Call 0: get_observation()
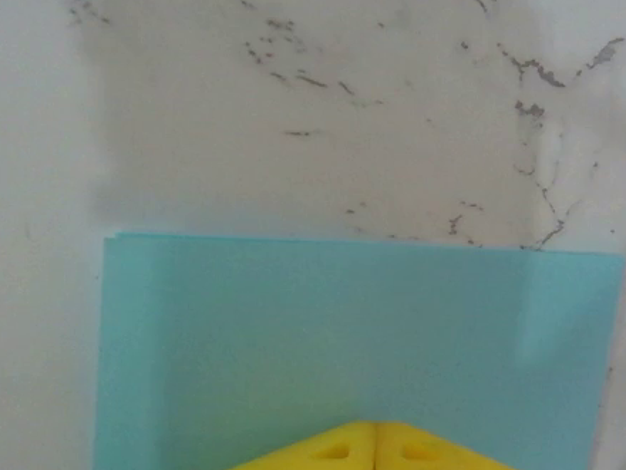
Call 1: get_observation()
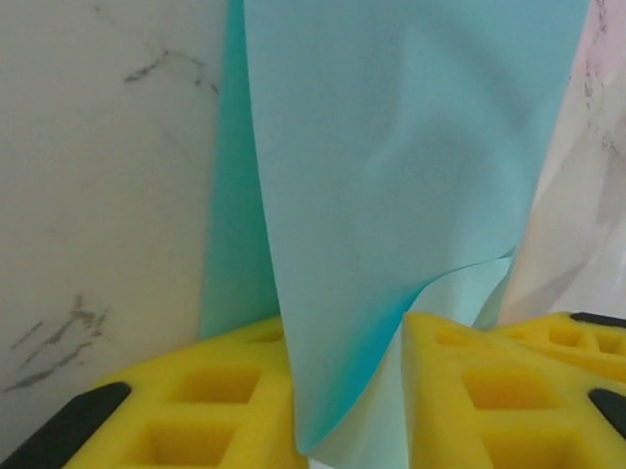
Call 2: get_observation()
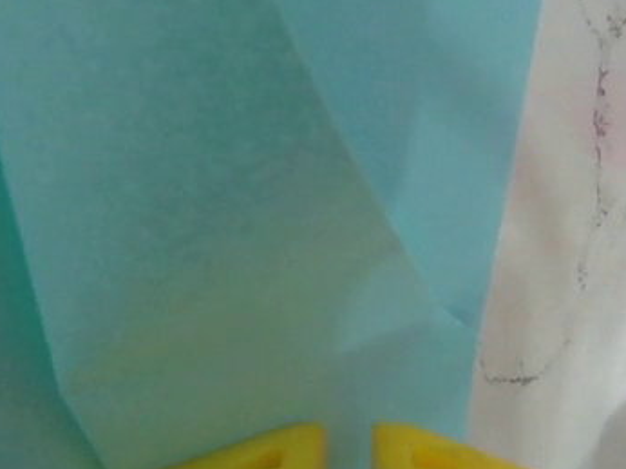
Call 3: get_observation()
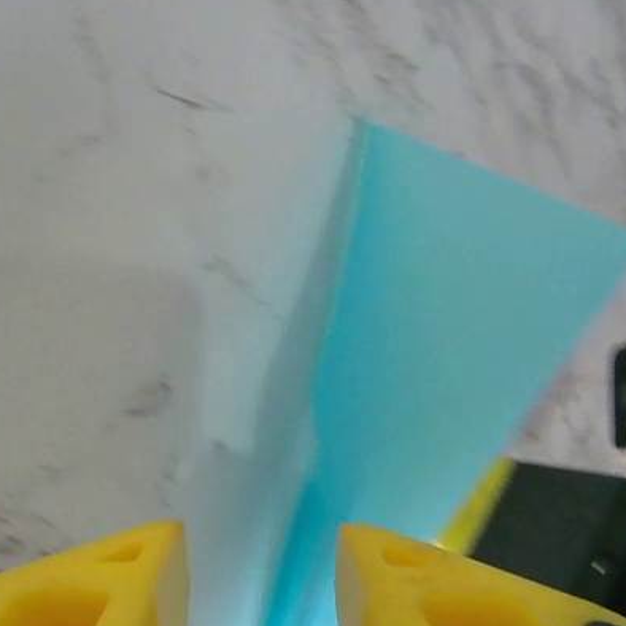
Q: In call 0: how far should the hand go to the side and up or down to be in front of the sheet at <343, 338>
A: Correction is 0.005 meters to the left and 0.023 meters up.
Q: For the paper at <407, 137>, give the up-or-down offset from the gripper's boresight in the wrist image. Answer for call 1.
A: The paper at <407, 137> is 0.034 meters up.
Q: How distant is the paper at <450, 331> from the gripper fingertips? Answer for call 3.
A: It measures 0.092 meters.
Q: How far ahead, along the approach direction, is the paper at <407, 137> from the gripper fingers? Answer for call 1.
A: It's 0.019 meters.
